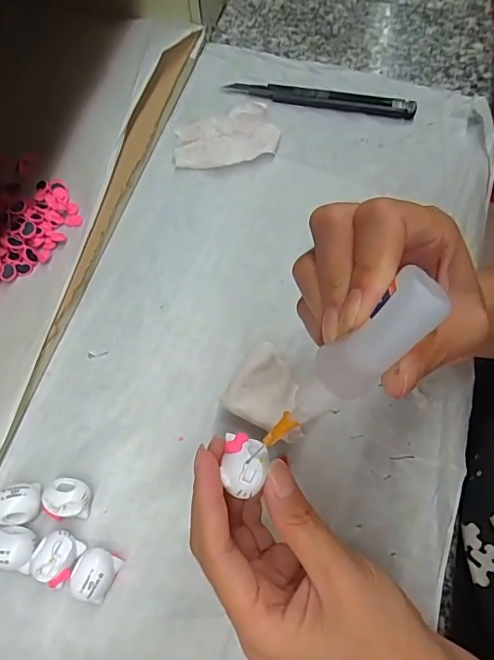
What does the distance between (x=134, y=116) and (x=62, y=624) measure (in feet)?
1.104

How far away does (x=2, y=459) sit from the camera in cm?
27.8

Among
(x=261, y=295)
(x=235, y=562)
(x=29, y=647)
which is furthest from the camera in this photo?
(x=261, y=295)

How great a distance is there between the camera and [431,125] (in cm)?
39.2

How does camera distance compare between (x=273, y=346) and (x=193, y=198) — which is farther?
(x=193, y=198)

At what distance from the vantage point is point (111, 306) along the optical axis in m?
0.328

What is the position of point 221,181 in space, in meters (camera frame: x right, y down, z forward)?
(-0.020, -0.114, 0.366)

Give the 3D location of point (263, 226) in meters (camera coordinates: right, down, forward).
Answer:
(0.012, -0.076, 0.352)

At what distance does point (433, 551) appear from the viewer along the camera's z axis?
0.262 m

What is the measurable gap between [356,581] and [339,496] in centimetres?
8.7

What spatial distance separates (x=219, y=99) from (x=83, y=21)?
0.132 metres

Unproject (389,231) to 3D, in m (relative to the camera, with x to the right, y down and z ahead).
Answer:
(0.046, -0.032, 0.155)

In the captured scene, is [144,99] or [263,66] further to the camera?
[263,66]

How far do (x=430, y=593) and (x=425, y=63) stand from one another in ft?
1.387

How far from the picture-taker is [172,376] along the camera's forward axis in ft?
0.999

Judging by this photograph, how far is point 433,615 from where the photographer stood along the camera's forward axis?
9.87 inches

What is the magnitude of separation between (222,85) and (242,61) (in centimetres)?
3.6

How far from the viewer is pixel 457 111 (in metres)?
0.400

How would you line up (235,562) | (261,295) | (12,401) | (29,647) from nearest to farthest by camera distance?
(235,562)
(29,647)
(12,401)
(261,295)

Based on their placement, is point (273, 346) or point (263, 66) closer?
point (273, 346)

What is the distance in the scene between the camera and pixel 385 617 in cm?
18.6

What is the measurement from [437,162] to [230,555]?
33.5 centimetres

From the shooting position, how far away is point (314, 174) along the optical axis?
372mm
